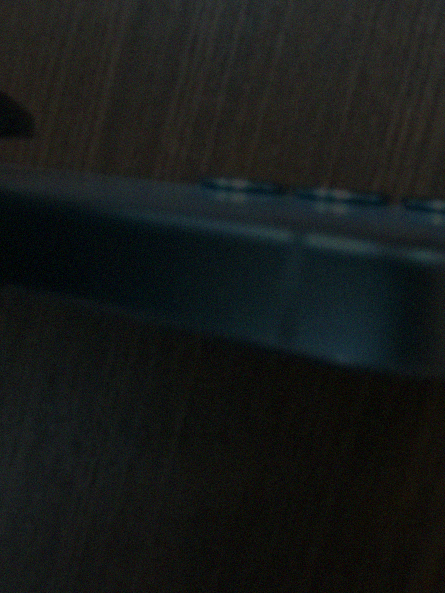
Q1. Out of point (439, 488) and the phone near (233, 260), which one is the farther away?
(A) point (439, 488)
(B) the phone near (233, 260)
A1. A

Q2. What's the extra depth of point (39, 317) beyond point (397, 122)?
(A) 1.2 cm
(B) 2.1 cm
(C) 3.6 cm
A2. C

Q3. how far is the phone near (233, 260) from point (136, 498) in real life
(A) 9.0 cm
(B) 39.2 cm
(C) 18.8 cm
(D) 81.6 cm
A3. A

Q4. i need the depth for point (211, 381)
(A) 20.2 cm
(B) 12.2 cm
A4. B

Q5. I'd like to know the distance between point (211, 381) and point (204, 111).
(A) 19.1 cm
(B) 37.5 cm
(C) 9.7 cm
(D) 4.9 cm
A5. D

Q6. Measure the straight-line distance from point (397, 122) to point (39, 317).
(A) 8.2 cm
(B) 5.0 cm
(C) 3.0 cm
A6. A

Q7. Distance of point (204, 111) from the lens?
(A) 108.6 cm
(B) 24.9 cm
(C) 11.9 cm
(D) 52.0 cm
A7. C

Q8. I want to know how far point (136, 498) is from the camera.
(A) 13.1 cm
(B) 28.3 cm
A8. A

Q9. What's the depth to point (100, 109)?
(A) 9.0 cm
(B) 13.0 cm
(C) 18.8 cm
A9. B

